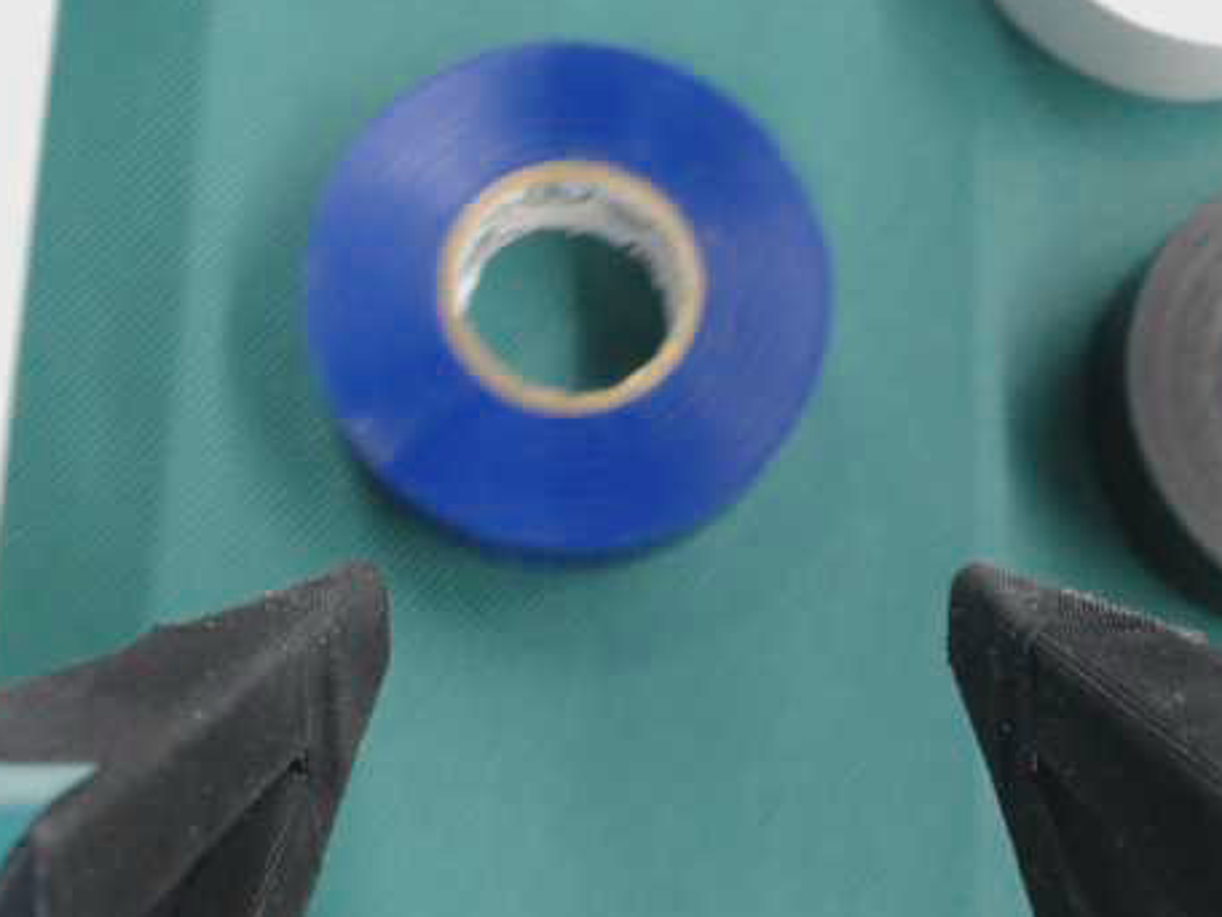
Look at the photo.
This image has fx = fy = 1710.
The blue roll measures 7.3 cm across.
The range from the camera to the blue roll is 24.4 cm.
